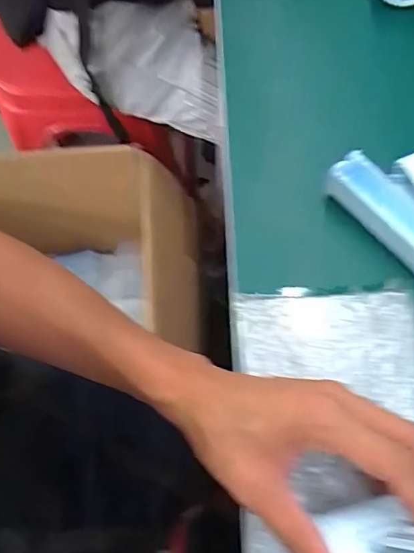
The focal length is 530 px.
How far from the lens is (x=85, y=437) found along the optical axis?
509 mm

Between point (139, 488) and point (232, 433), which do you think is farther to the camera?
point (139, 488)

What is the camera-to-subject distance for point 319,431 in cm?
25.9

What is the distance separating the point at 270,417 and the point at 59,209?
30.19 inches

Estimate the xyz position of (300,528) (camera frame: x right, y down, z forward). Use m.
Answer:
(0.047, 0.126, 0.251)

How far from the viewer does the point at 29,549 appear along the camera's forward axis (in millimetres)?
407

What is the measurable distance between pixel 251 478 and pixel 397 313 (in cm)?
16.6

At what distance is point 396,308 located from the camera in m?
0.364

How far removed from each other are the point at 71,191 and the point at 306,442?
29.53 inches

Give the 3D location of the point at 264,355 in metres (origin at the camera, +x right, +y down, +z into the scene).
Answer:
(0.040, 0.055, 0.359)

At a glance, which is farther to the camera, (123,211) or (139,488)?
(123,211)

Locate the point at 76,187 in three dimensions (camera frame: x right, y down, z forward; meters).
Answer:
(-0.213, -0.143, 0.912)

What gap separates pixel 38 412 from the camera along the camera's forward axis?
464mm

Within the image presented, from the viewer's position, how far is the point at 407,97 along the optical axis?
0.576 metres

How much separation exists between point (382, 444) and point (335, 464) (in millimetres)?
72

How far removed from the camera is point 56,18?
0.729 m

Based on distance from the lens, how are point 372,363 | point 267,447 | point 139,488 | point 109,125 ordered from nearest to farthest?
point 267,447 < point 372,363 < point 139,488 < point 109,125

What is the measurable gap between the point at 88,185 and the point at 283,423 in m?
0.714

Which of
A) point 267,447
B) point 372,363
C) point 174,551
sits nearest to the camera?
point 267,447

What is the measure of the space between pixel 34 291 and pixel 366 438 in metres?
0.237

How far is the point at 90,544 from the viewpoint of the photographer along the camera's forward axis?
45.1 cm

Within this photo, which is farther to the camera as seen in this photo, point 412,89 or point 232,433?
point 412,89

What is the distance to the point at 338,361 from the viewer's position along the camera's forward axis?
348 millimetres
